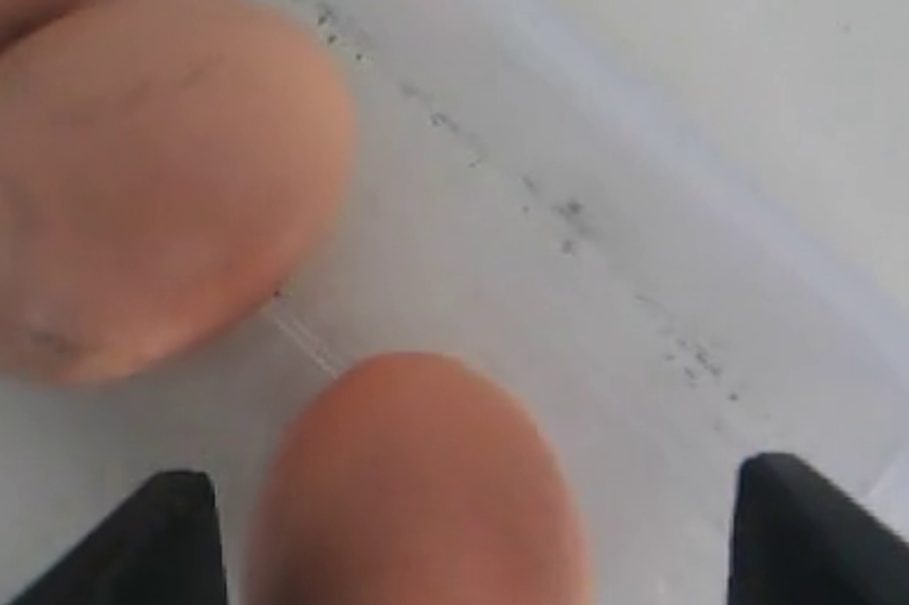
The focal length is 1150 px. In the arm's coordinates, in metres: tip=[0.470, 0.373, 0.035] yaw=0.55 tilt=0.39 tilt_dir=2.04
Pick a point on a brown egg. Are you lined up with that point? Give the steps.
Brown egg: pixel (419, 587)
Spot straight below the gripper: (471, 543)
Error right in the image ≈ -0.006 m
Error up in the image ≈ -0.004 m
Image right, in the arm's axes = (cos(yaw), sin(yaw)) = (cos(0.55), sin(0.55)) = (0.853, 0.523)
Image up, in the arm's axes = (-sin(yaw), cos(yaw)) = (-0.523, 0.853)
Move = error right * image right + error up * image up = -0.006 * (0.853, 0.523) + (-0.004) * (-0.523, 0.853) = (-0.003, -0.007) m
New position = tip + move = (0.470, 0.373) + (-0.003, -0.007) = (0.467, 0.366) m
Length of the move = sqrt((-0.003)^2 + (-0.007)^2) = 0.008 m
Lined up (within 0.02 m)? 0.008 < 0.02, so yes
